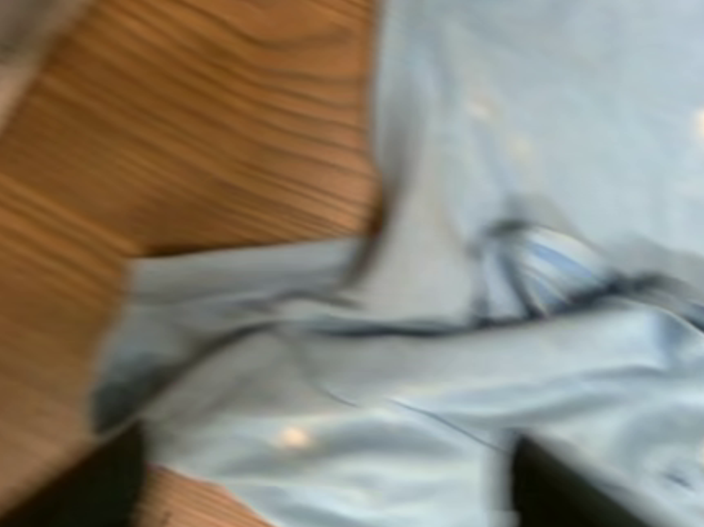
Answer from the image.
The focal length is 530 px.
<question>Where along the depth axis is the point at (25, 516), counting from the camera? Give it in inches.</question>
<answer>It's roughly 2 inches from the lens.</answer>
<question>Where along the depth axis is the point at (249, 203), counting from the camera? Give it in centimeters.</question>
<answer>About 22 centimeters from the camera.</answer>
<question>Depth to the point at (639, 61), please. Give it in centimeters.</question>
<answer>Estimated at 24 centimeters.</answer>
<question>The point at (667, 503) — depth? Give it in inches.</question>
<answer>The camera is 11 inches from the point at (667, 503).</answer>
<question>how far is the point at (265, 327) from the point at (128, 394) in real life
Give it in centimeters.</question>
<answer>Roughly 7 centimeters in a straight line.</answer>
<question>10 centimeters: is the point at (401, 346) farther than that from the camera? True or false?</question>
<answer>true</answer>
